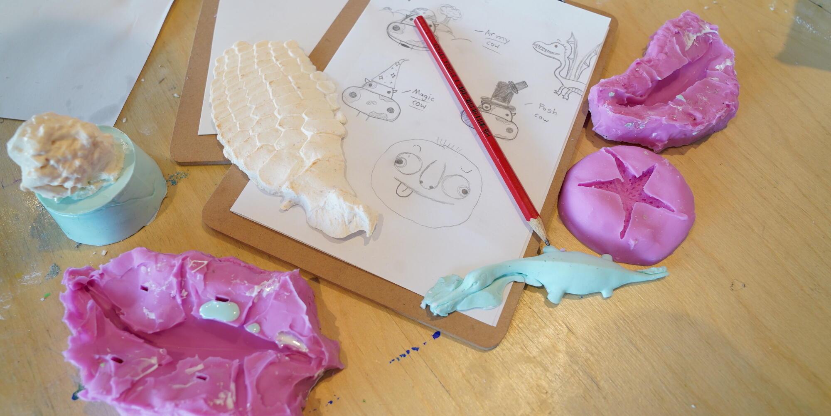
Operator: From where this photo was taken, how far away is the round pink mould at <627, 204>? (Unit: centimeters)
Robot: 39.4cm.
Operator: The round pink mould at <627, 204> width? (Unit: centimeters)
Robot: 9.1cm.
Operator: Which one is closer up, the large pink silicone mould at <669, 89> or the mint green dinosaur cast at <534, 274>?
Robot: The mint green dinosaur cast.
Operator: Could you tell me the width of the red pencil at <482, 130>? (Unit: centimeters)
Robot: 0.8cm.
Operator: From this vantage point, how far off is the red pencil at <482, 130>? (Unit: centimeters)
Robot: 41.6cm.
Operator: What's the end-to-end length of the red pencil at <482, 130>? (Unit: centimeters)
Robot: 18.7cm.
